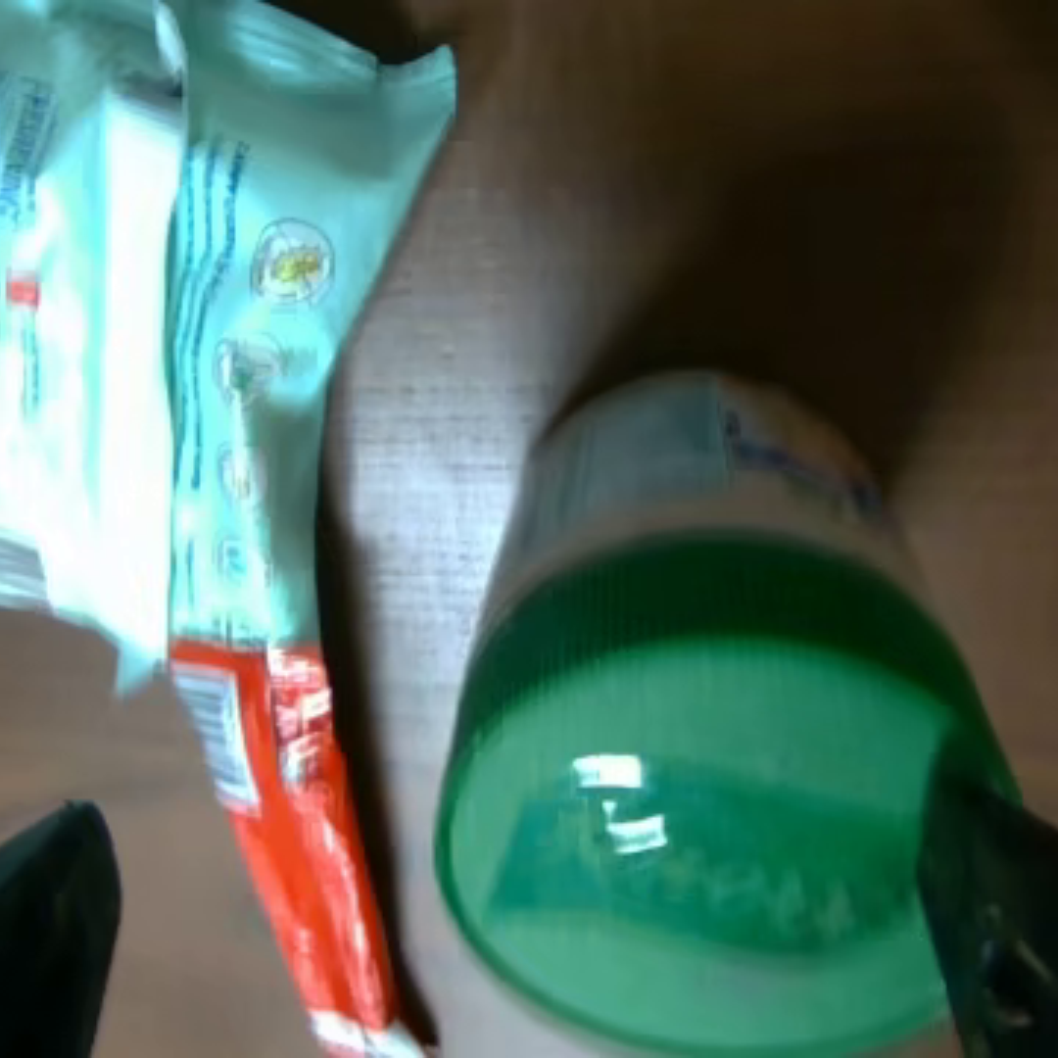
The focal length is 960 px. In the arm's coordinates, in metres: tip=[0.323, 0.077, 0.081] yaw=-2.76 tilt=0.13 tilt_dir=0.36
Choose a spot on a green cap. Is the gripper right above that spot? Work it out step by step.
Green cap: at (718, 703)
Going straight down, the gripper lands at: (505, 820)
Error right in the picture ≈ 0.022 m
Error up in the picture ≈ 0.016 m
Picture right, in the arm's axes = (cos(yaw), sin(yaw)) = (cos(-2.76), sin(-2.76)) = (-0.928, -0.372)
Picture up, in the arm's axes = (-sin(yaw), cos(yaw)) = (0.372, -0.928)
Move = error right × picture right + error up × picture up = 0.022 × (-0.928, -0.372) + 0.016 × (0.372, -0.928) = (-0.014, -0.023) m
New position = tip + move = (0.323, 0.077) + (-0.014, -0.023) = (0.309, 0.054) m
Distance to move = √((-0.014)² + (-0.023)²) = 0.027 m
Lined up (within 0.02 m)? 0.027 ≥ 0.02, so no
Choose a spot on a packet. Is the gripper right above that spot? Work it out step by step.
Packet: at (45, 86)
Going straight down, the gripper lands at: (505, 820)
Error right in the picture ≈ -0.072 m
Error up in the picture ≈ 0.072 m
Picture right, in the arm's axes = (cos(yaw), sin(yaw)) = (cos(-2.76), sin(-2.76)) = (-0.928, -0.372)
Picture up, in the arm's axes = (-sin(yaw), cos(yaw)) = (0.372, -0.928)
Move = error right × picture right + error up × picture up = -0.072 × (-0.928, -0.372) + 0.072 × (0.372, -0.928) = (0.094, -0.040) m
New position = tip + move = (0.323, 0.077) + (0.094, -0.040) = (0.417, 0.037) m
Distance to move = √(0.094² + (-0.040)²) = 0.102 m
Lined up (within 0.02 m)? 0.102 ≥ 0.02, so no
